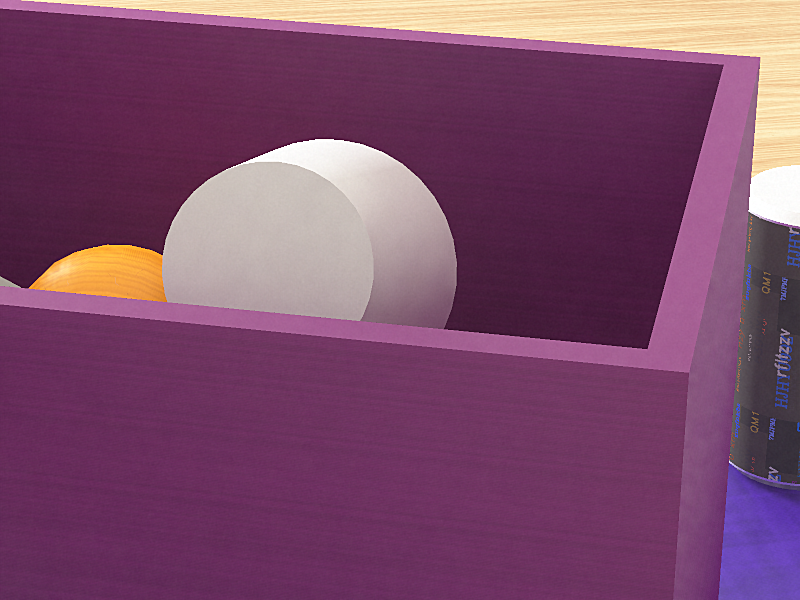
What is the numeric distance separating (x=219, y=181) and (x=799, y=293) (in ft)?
1.19

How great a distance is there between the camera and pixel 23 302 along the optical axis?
651 millimetres

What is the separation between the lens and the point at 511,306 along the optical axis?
89.4 cm

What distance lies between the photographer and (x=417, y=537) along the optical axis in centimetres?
65.2

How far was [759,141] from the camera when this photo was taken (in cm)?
398.9

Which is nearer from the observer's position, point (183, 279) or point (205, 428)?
point (205, 428)

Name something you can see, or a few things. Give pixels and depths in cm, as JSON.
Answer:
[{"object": "cup", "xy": [315, 239], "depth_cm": 69.9}]

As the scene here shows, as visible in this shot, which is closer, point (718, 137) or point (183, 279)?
point (183, 279)

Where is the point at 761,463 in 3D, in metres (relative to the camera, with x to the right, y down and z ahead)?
(0.149, 0.067, 1.032)

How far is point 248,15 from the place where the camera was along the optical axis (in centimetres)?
456.5

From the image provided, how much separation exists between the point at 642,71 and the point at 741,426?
0.763ft

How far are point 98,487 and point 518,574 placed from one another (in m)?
0.11

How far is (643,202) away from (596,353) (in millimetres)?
248

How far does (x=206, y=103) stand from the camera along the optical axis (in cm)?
88.7

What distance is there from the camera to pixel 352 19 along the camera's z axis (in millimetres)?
4554

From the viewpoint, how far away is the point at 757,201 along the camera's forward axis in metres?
1.00

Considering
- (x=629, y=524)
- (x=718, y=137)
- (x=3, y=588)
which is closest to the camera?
(x=629, y=524)

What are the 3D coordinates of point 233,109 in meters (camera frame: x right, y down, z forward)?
(-0.059, -0.068, 0.886)
